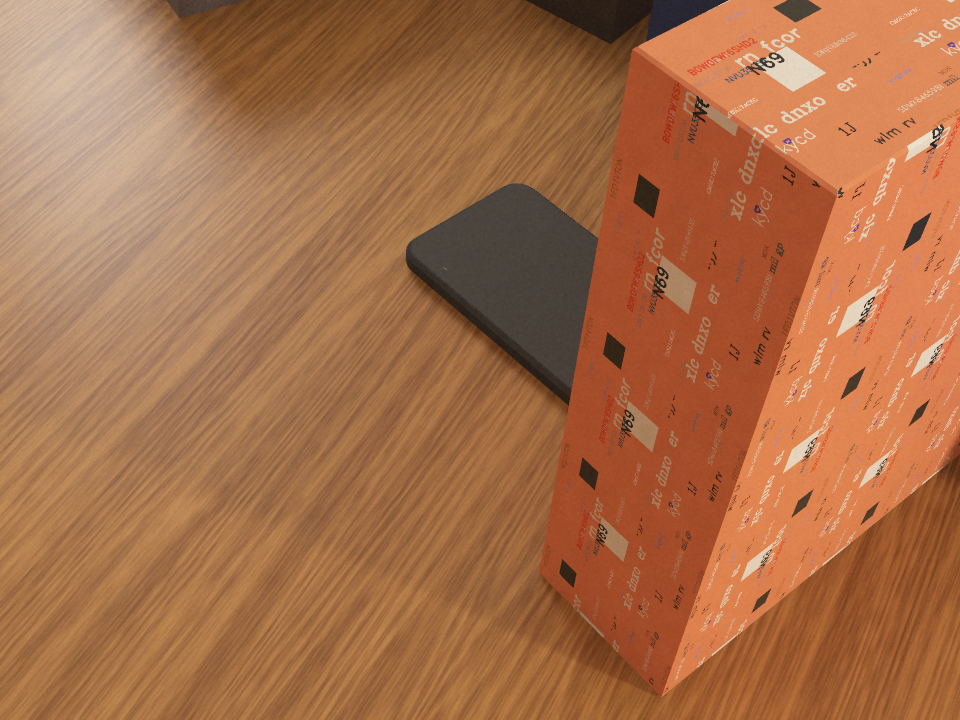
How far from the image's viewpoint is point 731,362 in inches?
13.08

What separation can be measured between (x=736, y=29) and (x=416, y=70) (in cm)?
35.3

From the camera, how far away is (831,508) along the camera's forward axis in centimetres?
43.9

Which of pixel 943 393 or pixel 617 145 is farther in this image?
pixel 943 393

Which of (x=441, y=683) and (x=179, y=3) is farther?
(x=179, y=3)

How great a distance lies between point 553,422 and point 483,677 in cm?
10.9

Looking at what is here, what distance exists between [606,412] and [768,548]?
73 mm

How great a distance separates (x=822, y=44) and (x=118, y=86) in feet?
1.319

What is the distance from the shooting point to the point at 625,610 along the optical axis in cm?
43.6

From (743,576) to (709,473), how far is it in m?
0.070

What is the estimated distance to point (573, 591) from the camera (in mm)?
459

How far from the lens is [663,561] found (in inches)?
15.87

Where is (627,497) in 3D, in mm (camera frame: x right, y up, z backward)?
(43, -40, -402)

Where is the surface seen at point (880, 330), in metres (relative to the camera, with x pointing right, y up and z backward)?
(0.103, 0.008, -0.355)

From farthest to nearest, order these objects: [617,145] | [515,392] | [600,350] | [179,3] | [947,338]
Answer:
[179,3]
[515,392]
[947,338]
[600,350]
[617,145]

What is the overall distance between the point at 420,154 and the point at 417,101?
0.037 metres

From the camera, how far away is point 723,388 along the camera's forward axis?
34.0 centimetres

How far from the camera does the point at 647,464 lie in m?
0.384

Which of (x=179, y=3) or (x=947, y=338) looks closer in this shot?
(x=947, y=338)

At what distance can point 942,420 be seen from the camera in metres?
0.465

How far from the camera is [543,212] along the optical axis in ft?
1.899

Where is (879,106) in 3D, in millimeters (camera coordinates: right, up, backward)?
(86, 55, -297)

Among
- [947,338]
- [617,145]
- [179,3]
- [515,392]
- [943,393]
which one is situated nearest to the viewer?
[617,145]
